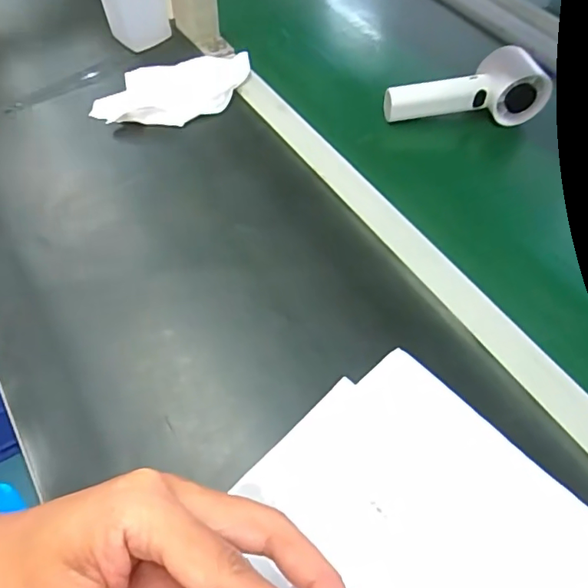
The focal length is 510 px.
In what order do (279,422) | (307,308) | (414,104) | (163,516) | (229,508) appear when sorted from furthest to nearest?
1. (414,104)
2. (307,308)
3. (279,422)
4. (229,508)
5. (163,516)

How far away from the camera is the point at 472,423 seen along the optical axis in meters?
0.341

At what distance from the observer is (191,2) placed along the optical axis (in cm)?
55.8

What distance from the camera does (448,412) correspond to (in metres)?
0.343

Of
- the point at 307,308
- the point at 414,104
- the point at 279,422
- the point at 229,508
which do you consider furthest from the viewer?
the point at 414,104

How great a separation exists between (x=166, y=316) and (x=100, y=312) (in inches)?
2.10

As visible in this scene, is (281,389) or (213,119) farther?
(213,119)

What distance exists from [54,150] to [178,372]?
28.2 cm

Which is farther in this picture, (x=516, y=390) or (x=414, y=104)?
(x=414, y=104)

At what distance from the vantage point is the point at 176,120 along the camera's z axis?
0.506 meters

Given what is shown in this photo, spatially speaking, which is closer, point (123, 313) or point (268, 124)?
point (123, 313)

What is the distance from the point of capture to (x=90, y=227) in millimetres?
445

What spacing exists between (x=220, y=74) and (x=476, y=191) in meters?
0.308

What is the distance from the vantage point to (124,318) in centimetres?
39.6

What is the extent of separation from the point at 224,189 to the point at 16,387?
0.232 meters

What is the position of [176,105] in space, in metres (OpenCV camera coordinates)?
(-0.119, -0.190, 0.510)

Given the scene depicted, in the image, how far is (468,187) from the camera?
57.4cm

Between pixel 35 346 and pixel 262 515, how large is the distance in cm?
27.1

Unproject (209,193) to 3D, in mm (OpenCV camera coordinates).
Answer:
(-76, -91, 458)

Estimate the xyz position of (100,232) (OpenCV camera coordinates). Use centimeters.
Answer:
(-16.9, -5.4, 44.1)

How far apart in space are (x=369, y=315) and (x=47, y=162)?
34.9 centimetres

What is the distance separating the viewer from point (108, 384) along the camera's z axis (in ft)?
1.195

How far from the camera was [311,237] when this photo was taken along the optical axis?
1.406 ft
